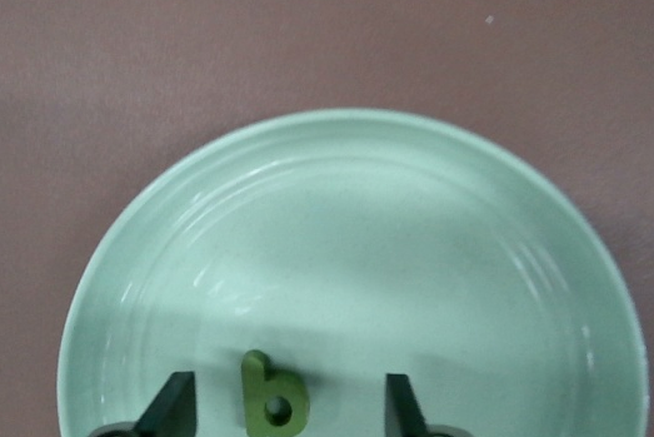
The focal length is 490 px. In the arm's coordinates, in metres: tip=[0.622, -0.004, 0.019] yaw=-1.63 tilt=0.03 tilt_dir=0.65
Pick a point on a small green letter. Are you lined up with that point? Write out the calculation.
Small green letter: at (274, 393)
Where the gripper would land: (291, 397)
Error right in the picture ~ -0.006 m
Error up in the picture ~ 0.002 m
Picture right, in the arm's axes = (cos(yaw), sin(yaw)) = (cos(-1.63), sin(-1.63)) = (-0.059, -0.998)
Picture up, in the arm's axes = (-sin(yaw), cos(yaw)) = (0.998, -0.059)
Move = error right * picture right + error up * picture up = -0.006 * (-0.059, -0.998) + 0.002 * (0.998, -0.059) = (0.002, 0.006) m
Goal = tip + move = (0.622, -0.004) + (0.002, 0.006) = (0.624, 0.002) m
Length of the move = sqrt(0.002**2 + 0.006**2) = 0.006 m
Lined up (within 0.02 m)? 0.006 < 0.02, so yes
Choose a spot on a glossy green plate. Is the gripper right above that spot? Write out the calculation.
Glossy green plate: at (358, 246)
Where the gripper would land: (291, 397)
Error right in the picture ~ 0.026 m
Error up in the picture ~ 0.054 m
Picture right, in the arm's axes = (cos(yaw), sin(yaw)) = (cos(-1.63), sin(-1.63)) = (-0.059, -0.998)
Picture up, in the arm's axes = (-sin(yaw), cos(yaw)) = (0.998, -0.059)
Move = error right * picture right + error up * picture up = 0.026 * (-0.059, -0.998) + 0.054 * (0.998, -0.059) = (0.052, -0.029) m
Goal = tip + move = (0.622, -0.004) + (0.052, -0.029) = (0.674, -0.033) m
Length of the move = sqrt(0.052**2 + (-0.029)**2) = 0.060 m
Lined up (within 0.02 m)? 0.060 >= 0.02, so no
